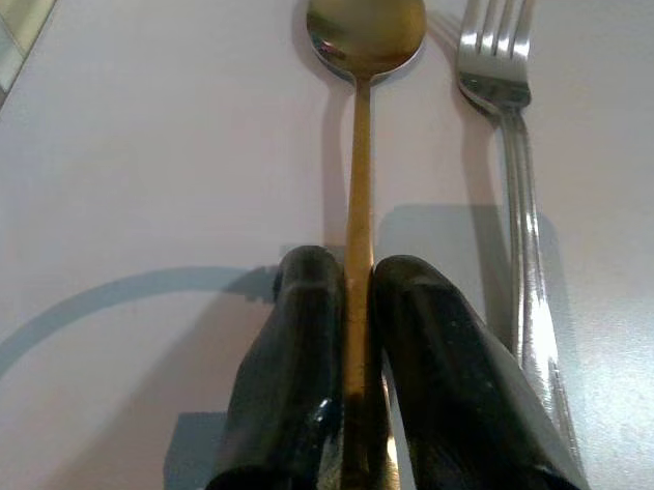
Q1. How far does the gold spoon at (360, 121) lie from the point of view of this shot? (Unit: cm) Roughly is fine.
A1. That's 12 centimetres.

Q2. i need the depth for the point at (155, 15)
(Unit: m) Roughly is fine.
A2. Somewhere near 0.14 metres.

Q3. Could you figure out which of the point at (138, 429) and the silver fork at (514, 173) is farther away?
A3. The silver fork at (514, 173) is more distant.

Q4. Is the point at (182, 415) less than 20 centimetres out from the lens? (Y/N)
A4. Y

